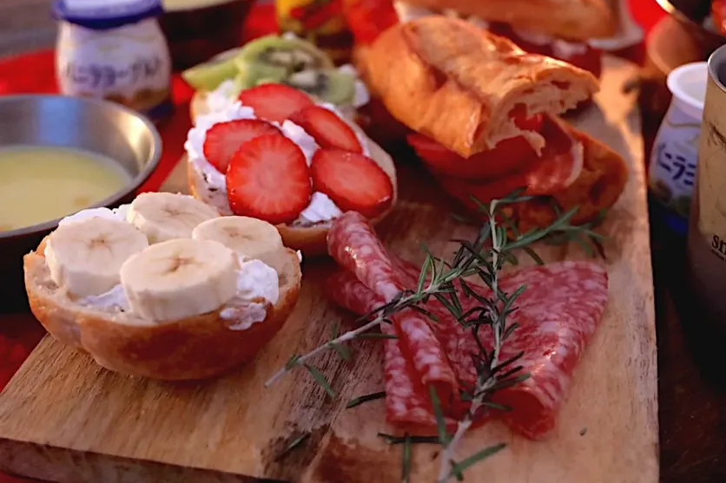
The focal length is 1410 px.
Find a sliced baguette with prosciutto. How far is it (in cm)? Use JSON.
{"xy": [487, 107], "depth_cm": 50.8}
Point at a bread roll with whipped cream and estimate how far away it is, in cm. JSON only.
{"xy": [161, 287], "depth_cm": 40.3}
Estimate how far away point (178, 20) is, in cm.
63.5
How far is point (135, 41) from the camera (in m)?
0.586
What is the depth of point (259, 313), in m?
0.419
